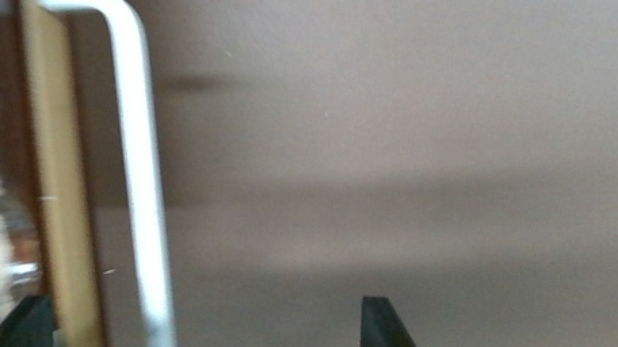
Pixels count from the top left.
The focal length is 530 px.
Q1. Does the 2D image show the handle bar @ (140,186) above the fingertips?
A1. yes

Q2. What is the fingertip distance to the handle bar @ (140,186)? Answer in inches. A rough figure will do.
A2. 2

